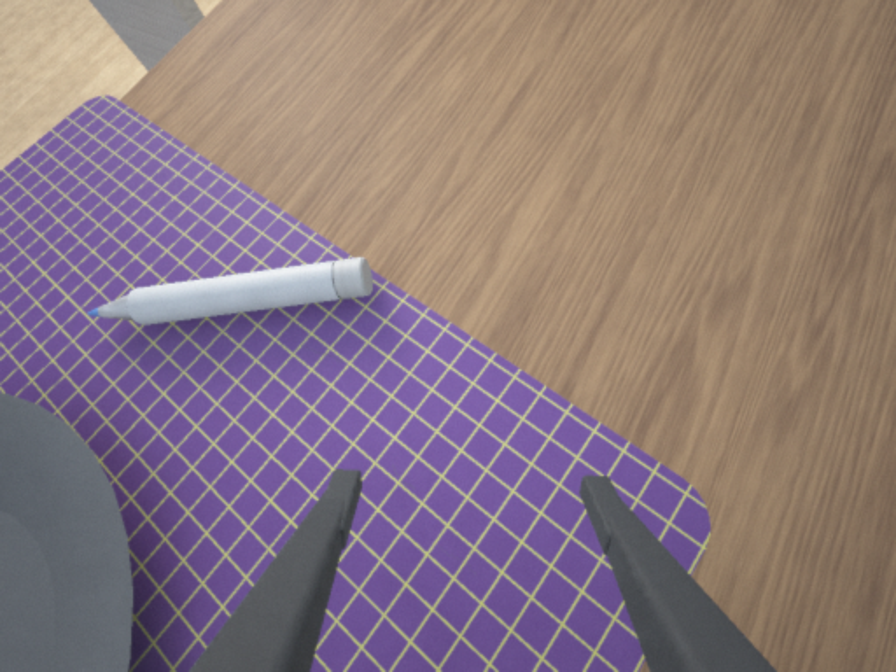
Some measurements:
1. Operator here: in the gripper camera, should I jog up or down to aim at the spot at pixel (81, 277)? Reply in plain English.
Shift up, then it points at the spot at pixel (81, 277).
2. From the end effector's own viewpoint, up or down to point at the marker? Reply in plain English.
Head up to aim at the marker.
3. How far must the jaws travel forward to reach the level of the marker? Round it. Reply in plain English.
That'd be 8 cm.
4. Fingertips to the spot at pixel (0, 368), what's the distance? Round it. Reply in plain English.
Around 26 cm, I'd say.
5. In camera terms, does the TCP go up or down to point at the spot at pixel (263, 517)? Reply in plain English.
Shift down, then it points at the spot at pixel (263, 517).
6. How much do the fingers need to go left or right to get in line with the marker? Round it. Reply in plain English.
From here, 11 cm left.
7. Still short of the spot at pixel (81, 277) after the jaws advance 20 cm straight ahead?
No
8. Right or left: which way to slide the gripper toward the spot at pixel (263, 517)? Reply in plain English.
Left for the spot at pixel (263, 517).
